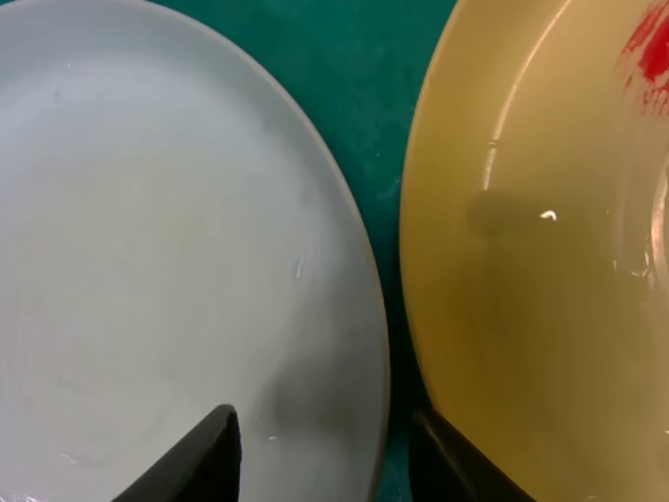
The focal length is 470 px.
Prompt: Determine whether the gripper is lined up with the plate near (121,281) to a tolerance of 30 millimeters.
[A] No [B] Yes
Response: A

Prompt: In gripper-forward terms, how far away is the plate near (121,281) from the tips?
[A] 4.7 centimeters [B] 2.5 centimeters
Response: A

